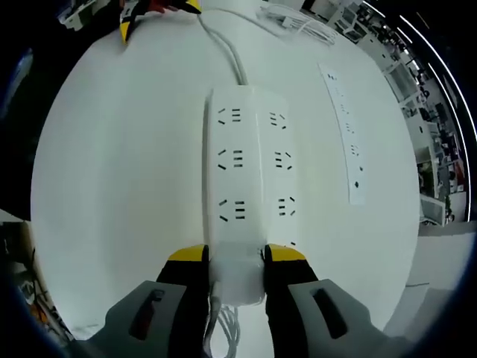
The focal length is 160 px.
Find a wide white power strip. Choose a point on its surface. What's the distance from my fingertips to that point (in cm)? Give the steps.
Where the fingertips would meet: pixel (251, 242), depth ≈ 12.8 cm
Wide white power strip: pixel (250, 165), depth ≈ 14.0 cm
Forward = object depth − fingertip depth = 14.0 − 12.8 = 1.2 cm
Right of the fingertips ≈ 0.0 cm
Down from the fingertips ≈ -6.6 cm
Straight-line distance = √(forward² + right² + down²) = √(1.2² + 0.0² + (-6.6)²) = 6.7 cm
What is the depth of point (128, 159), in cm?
14.8
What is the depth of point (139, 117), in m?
0.157
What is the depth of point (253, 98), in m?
0.153
